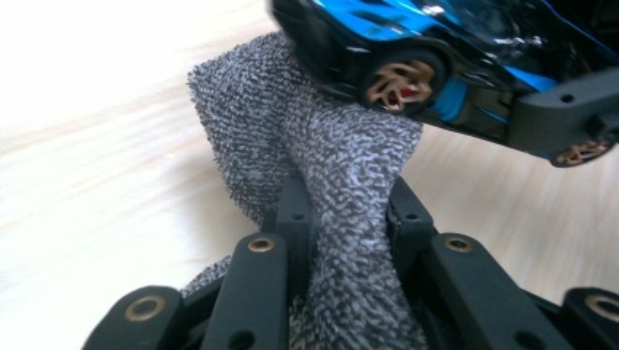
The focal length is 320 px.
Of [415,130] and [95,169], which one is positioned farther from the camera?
[95,169]

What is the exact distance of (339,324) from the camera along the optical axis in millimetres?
61

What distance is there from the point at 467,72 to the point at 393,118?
0.024 metres

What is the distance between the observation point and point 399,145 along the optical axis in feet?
0.259

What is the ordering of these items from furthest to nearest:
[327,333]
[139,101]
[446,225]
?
[446,225]
[139,101]
[327,333]

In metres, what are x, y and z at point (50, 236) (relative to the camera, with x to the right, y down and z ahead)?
(-0.097, 0.023, 0.117)

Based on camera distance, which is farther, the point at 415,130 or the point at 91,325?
the point at 91,325

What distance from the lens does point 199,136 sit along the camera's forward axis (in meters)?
0.161

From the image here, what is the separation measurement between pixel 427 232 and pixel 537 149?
62 mm

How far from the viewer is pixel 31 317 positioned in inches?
4.11

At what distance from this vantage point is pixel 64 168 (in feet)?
0.427

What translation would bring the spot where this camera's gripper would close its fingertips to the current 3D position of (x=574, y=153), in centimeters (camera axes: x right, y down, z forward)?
(8.6, -1.5, 0.0)

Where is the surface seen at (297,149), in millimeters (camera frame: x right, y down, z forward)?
(-4, -7, 91)

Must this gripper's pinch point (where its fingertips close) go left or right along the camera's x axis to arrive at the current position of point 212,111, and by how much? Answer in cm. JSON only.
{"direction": "left", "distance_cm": 4.0}

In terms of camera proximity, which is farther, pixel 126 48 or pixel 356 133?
pixel 126 48

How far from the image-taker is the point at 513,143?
10.7 centimetres

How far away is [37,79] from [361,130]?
0.509ft

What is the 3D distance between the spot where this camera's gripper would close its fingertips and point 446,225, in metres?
0.114

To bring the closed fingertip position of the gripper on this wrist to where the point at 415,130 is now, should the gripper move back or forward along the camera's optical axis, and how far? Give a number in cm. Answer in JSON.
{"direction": "back", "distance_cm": 3.0}

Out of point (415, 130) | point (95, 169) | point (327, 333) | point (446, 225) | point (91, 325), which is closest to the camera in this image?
point (327, 333)

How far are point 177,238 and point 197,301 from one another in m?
0.075

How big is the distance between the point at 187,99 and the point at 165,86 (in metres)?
0.013

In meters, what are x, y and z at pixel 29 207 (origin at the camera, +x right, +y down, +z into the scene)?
(-0.106, 0.012, 0.119)

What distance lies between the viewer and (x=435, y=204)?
0.202 metres

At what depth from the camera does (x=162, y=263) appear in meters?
0.127

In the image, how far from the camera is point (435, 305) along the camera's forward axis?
6.4 centimetres
